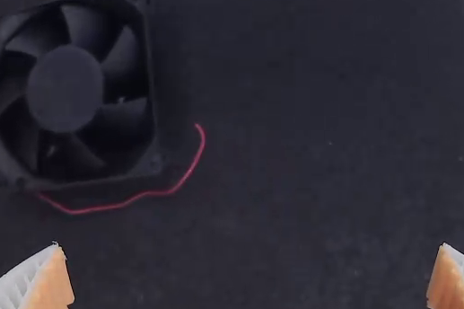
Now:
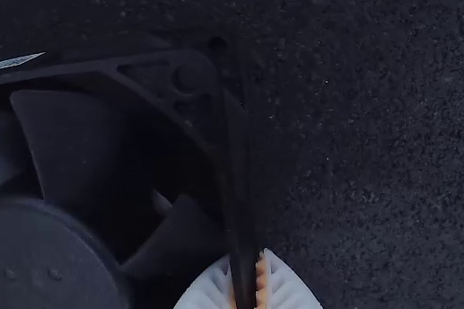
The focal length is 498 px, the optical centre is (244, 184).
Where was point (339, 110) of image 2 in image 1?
[212, 35]
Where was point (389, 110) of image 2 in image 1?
[234, 32]
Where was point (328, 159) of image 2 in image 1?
[209, 57]
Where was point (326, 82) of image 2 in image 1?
[205, 23]
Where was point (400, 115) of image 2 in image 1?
[239, 34]
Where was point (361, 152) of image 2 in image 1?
[223, 52]
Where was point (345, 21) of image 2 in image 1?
out of view
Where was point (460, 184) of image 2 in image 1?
[275, 64]
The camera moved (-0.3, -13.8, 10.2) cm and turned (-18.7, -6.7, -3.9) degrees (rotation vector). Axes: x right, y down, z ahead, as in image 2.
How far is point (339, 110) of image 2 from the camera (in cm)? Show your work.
In image 1: (212, 35)
Lens distortion: too large to triangulate
Depth ~ 10.9 cm
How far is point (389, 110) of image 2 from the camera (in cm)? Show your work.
In image 1: (234, 32)
Lens distortion: too large to triangulate
Depth ~ 10.7 cm
